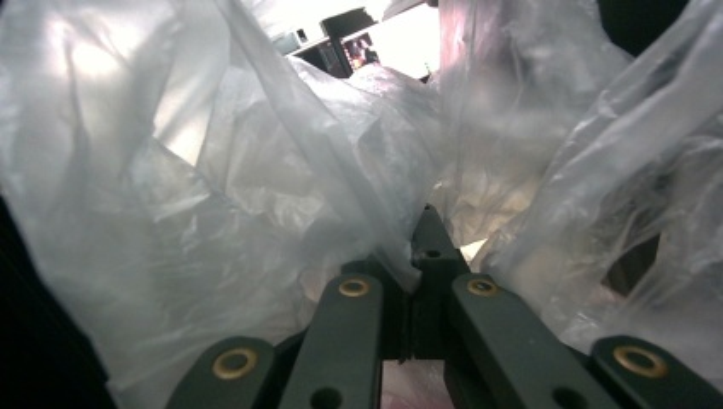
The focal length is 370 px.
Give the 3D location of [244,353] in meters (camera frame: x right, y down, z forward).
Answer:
(-0.018, 0.023, 0.058)

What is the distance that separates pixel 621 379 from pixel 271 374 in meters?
0.05

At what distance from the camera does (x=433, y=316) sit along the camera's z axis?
0.277 feet

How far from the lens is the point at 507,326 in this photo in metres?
0.06

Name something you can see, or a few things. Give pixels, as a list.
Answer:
- bag (212, 196)

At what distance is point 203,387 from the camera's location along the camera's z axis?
0.167 ft

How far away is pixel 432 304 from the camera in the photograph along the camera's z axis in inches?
3.33

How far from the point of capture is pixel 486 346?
0.190 ft

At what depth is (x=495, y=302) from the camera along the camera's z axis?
69 mm

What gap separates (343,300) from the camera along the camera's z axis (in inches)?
2.74

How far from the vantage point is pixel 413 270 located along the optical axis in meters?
0.09

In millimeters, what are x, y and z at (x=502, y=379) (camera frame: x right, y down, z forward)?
(20, 25, 53)
